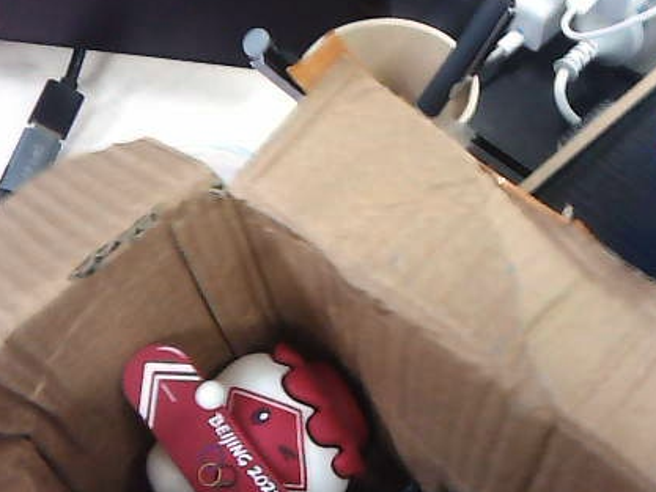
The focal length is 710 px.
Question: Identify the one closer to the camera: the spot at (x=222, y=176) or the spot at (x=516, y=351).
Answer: Between the spot at (x=222, y=176) and the spot at (x=516, y=351), the one that comes first in depth is the spot at (x=516, y=351).

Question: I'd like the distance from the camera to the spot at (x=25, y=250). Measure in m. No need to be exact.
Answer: Relative to the camera, the spot at (x=25, y=250) sits at a depth of 0.22 metres.

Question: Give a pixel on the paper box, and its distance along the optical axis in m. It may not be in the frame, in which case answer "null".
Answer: (x=389, y=302), 0.19 metres

